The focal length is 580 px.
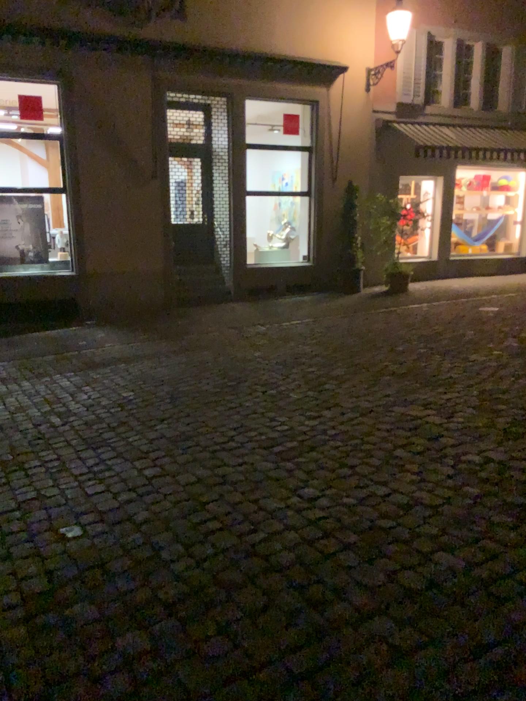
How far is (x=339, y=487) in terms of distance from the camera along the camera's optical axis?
11.1ft

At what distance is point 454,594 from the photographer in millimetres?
2346

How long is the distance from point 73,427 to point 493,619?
11.5 feet

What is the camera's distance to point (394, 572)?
2527 mm

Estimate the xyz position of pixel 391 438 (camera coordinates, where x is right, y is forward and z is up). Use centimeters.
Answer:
(92, 412, -68)

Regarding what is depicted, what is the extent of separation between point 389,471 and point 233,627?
5.37ft

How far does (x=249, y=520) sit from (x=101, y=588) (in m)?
0.83

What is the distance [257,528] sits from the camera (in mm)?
2973

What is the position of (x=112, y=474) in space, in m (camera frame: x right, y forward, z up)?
(-0.97, 3.76, -0.85)

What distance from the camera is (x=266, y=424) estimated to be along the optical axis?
14.9 ft

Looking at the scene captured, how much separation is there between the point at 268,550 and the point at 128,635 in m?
0.77

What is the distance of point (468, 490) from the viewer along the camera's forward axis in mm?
3240

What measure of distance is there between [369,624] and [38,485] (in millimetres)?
2334

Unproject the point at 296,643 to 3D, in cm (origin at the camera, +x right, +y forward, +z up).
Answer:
(12, 212, -110)

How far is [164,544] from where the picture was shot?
9.39 ft

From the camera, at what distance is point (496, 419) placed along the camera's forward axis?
4.35 meters

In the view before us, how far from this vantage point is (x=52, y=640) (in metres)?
2.24
